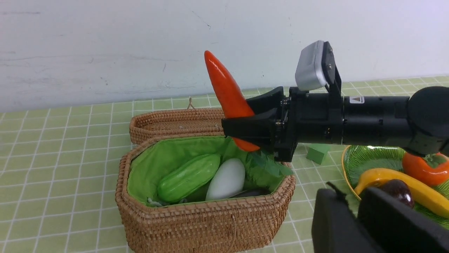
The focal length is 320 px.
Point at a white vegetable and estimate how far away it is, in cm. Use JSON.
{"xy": [228, 180], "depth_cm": 54.0}
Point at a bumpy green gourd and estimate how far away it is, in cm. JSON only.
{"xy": [195, 173], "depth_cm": 52.9}
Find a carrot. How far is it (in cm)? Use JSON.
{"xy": [236, 107], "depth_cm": 38.9}
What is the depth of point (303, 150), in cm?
72.2
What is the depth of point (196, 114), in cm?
70.3
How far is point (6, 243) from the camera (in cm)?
49.3
